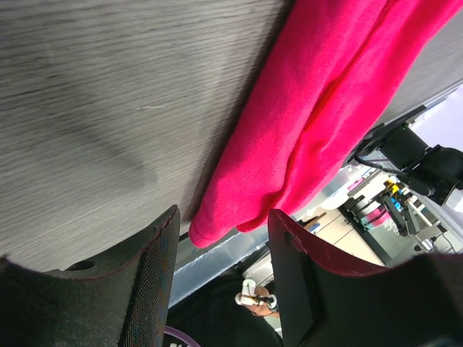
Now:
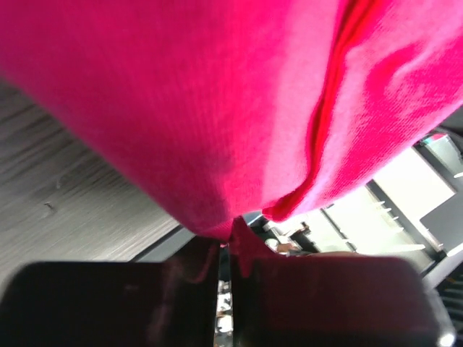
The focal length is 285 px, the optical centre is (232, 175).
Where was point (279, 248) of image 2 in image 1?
[258, 291]
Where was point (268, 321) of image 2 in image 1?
on the gripper
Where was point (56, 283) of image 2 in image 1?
on the gripper
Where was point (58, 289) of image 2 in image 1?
on the gripper
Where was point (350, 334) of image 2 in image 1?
on the gripper
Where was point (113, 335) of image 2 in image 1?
on the gripper
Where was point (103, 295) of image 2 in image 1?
on the gripper
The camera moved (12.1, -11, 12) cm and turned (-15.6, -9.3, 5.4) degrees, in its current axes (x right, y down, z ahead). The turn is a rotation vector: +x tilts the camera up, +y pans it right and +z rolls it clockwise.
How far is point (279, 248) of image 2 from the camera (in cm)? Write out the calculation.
Match in image 1: (258, 291)
Lens distortion: small
Corrected for the turn = (258, 291) rotated by (15.6, 9.3, -5.4) degrees = (309, 205)
Shift in y = 205 − 248 = -43 px
Pixels from centre = 205 − 175 = 30 px
Depth = (focal length × move down − pixels from centre × move ahead) ÷ shift = (285 × (-11) − 30 × 12) ÷ (-43) = (-3135 − 360) ÷ (-43) = -3495 ÷ (-43) = 81.3 cm
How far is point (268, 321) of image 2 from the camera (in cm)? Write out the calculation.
Match in image 1: it moves with the camera, so can't triangulate
Depth by eye ≈ 3.0 cm
